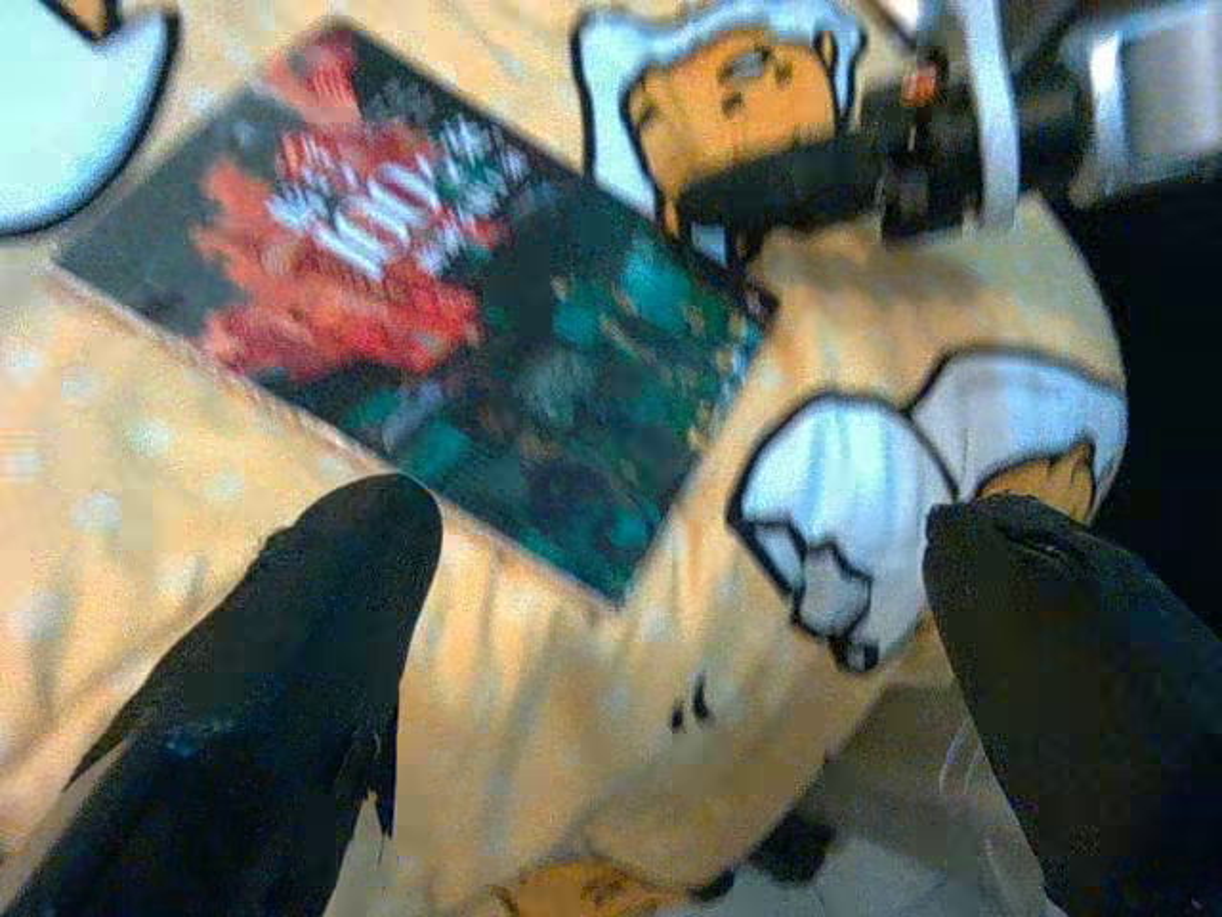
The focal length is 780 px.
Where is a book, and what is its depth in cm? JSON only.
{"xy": [354, 237], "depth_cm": 26.1}
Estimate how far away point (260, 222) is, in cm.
25.4
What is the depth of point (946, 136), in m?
0.254
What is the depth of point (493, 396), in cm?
25.5
